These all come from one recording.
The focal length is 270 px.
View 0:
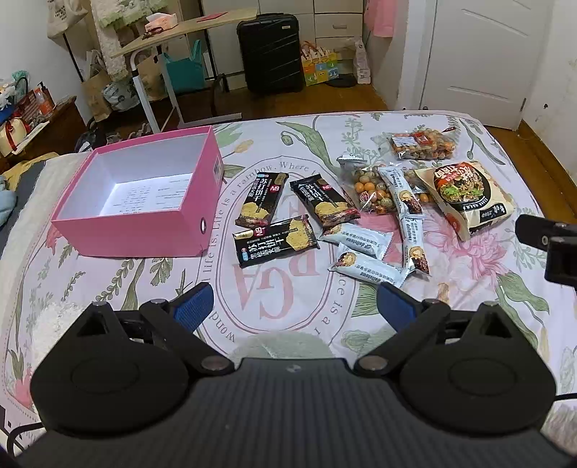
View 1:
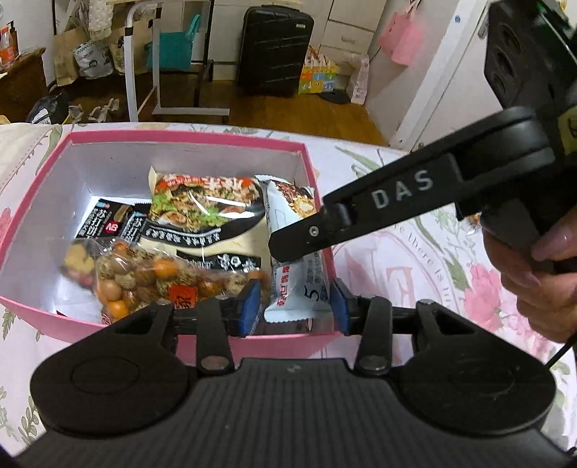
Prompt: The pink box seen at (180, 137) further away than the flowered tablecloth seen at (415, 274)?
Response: No

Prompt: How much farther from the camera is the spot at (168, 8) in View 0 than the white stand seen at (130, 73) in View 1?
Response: 54.5 cm

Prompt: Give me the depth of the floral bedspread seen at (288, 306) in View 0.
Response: 34.9 cm

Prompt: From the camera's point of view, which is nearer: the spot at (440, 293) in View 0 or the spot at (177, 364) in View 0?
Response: The spot at (177, 364) in View 0

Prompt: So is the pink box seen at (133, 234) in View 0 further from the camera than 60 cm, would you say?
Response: No

